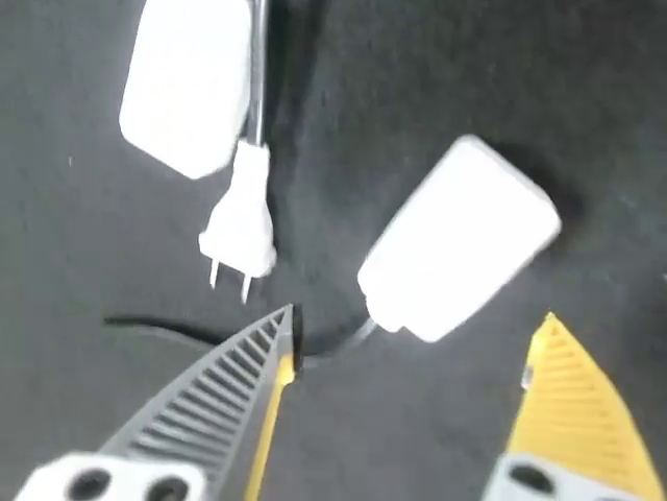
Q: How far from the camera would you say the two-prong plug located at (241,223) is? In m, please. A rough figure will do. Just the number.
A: 0.15
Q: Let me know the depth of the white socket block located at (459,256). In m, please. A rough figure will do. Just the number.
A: 0.12
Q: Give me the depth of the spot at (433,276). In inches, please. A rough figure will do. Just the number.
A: 5
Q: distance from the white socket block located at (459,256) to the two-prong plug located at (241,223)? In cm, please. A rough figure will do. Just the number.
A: 7
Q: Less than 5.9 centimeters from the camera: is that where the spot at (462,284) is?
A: Nope
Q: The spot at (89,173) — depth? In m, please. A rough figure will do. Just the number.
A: 0.18
